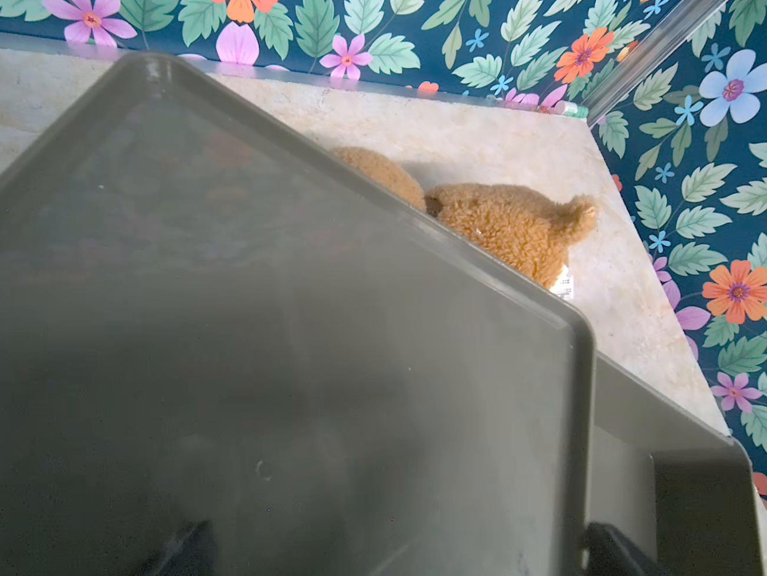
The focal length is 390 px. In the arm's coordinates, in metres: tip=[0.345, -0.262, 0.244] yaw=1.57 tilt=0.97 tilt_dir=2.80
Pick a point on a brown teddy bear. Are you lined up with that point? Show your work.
Brown teddy bear: pixel (526, 229)
Spot straight below the gripper: (378, 539)
Offset right in the picture ≈ 0.147 m
Offset up in the picture ≈ 0.191 m
Picture right, in the arm's axes = (cos(yaw), sin(yaw)) = (cos(1.57), sin(1.57)) = (0.001, 1.000)
Picture up, in the arm's axes = (-sin(yaw), cos(yaw)) = (-1.000, 0.001)
Move = offset right * picture right + offset up * picture up = 0.147 * (0.001, 1.000) + 0.191 * (-1.000, 0.001) = (-0.191, 0.147) m
New position = tip + move = (0.345, -0.262) + (-0.191, 0.147) = (0.154, -0.115) m
Distance to move = sqrt((-0.191)^2 + 0.147^2) = 0.241 m
Lined up (within 0.02 m)? 0.241 >= 0.02, so no
